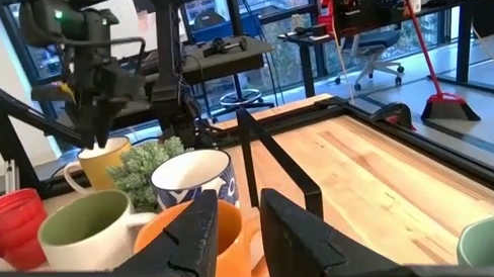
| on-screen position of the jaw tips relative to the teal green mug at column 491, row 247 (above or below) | above |
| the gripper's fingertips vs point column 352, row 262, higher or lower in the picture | higher |
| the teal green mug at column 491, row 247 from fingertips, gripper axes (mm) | right: 205; down: 104; forward: 109 |
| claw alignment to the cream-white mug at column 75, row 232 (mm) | left: 160; down: 164 |
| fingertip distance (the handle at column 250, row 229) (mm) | 151 |
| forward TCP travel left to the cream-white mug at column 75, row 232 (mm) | 212 |
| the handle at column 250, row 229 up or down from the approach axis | down |
